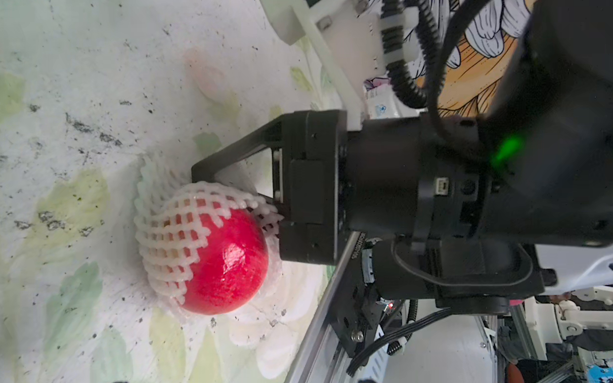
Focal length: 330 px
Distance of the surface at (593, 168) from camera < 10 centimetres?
no

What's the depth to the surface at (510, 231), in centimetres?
15.9

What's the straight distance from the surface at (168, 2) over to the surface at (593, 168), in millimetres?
256

